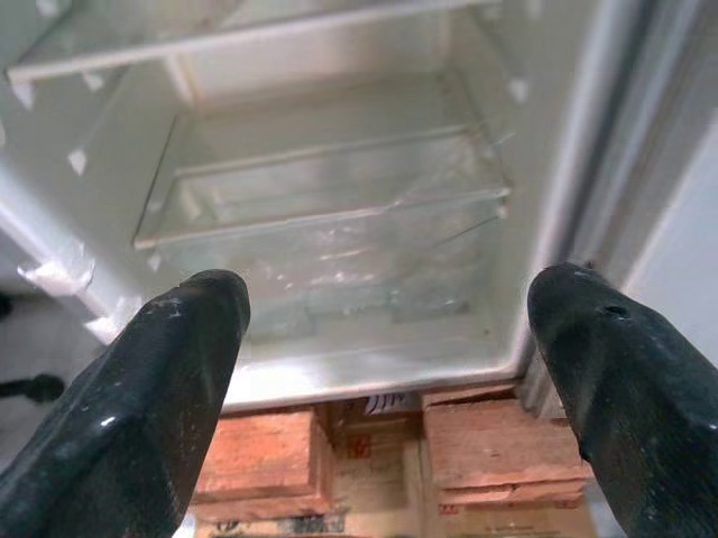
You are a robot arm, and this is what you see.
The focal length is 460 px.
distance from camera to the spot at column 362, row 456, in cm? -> 76.2
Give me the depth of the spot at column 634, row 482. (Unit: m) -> 0.067
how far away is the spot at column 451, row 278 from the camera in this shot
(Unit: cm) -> 56.8
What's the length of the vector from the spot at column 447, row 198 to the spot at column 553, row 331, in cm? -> 37.8
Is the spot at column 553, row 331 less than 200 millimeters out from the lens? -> Yes.
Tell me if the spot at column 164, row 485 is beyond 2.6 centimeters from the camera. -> Yes.
